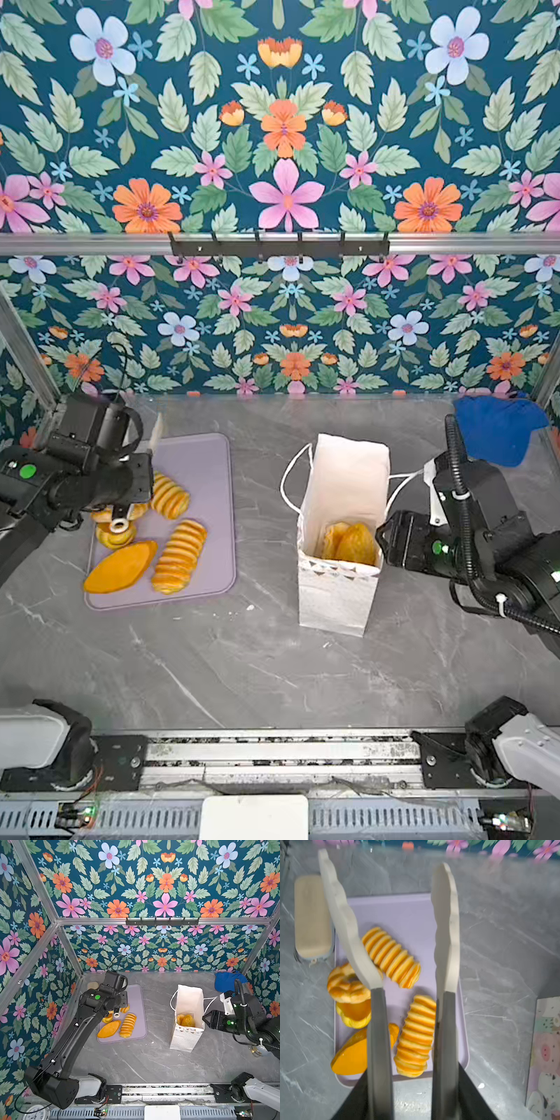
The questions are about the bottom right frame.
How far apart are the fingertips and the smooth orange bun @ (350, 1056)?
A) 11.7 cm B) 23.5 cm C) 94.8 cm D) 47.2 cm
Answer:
B
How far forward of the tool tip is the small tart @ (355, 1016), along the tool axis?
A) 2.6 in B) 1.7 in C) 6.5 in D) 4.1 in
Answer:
C
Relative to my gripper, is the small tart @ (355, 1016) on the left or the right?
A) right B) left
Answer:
B
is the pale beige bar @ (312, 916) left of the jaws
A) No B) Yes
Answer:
B
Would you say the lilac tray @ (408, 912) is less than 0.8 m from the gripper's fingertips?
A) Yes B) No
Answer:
A
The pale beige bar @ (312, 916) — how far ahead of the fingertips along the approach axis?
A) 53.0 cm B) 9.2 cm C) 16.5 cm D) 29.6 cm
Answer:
D
